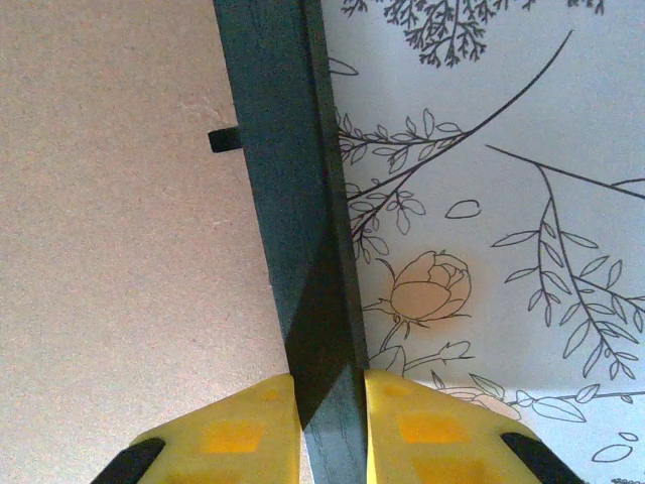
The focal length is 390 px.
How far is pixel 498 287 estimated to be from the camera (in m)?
0.085

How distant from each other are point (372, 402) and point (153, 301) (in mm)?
67

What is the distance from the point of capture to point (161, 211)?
0.098 metres

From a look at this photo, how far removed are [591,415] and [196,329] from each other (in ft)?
0.329

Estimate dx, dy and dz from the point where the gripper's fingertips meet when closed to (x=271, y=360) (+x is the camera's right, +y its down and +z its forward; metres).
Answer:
(-0.016, -0.004, 0.012)

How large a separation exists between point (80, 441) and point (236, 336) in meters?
0.083

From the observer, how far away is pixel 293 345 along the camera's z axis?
0.287 feet

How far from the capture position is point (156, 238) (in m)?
0.101

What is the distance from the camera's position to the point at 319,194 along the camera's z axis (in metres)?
0.074

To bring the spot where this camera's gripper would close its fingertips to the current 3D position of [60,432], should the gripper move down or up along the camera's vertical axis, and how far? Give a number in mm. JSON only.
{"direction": "down", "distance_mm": 32}

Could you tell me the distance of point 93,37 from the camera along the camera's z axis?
0.283 ft

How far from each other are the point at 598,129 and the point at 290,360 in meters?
0.077

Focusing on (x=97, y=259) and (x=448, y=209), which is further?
(x=97, y=259)

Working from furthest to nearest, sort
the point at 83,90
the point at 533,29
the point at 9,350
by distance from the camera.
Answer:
the point at 9,350
the point at 83,90
the point at 533,29

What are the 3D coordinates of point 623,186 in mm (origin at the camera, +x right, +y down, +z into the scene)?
(56, -10, 73)

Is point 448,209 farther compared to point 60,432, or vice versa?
point 60,432

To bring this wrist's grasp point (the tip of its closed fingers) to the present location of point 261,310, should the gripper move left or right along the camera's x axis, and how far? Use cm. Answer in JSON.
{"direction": "left", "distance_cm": 1.8}

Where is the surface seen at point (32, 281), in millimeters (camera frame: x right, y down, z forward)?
(-87, 12, 116)

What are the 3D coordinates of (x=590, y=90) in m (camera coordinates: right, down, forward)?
(0.047, -0.027, 0.069)

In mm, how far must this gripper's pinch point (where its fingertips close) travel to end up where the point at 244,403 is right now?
25

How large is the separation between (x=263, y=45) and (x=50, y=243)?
0.278ft

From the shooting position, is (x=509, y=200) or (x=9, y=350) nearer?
(x=509, y=200)

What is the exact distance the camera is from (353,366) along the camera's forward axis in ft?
0.279

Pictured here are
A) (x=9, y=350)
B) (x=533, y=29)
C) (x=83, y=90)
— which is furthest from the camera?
(x=9, y=350)

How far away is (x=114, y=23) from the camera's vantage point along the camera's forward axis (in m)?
0.084

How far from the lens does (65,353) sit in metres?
0.123

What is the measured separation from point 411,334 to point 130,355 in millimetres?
83
